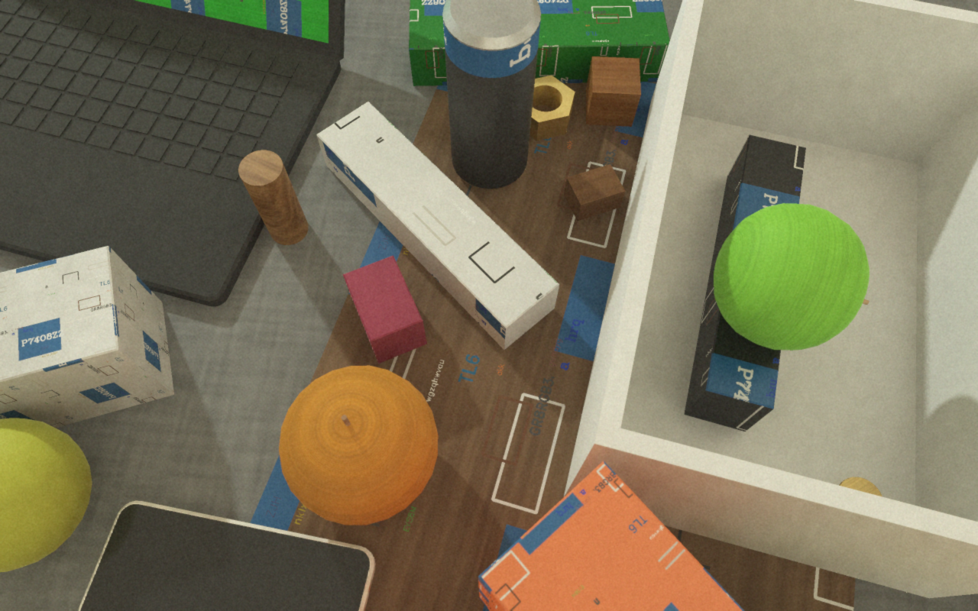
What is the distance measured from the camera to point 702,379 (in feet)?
1.271

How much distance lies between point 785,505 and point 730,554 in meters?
0.105

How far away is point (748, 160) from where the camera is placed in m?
0.437

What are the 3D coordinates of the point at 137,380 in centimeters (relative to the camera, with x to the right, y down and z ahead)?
(-19.5, 4.2, 38.9)

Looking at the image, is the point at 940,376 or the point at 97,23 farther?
the point at 97,23

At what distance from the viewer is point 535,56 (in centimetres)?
39.4

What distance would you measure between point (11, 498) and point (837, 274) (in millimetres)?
400

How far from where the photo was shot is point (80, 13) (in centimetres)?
53.6

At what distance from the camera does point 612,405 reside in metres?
0.293

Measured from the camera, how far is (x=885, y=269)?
0.457 meters

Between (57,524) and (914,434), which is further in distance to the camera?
(914,434)

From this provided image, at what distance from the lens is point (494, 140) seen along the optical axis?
43.3 cm

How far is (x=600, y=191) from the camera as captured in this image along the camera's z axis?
46.1cm

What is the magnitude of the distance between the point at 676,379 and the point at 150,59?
1.441 feet

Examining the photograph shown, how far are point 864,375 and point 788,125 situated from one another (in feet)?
0.604

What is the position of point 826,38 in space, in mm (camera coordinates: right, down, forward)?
(205, -162, 425)

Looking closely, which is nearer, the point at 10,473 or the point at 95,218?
the point at 10,473
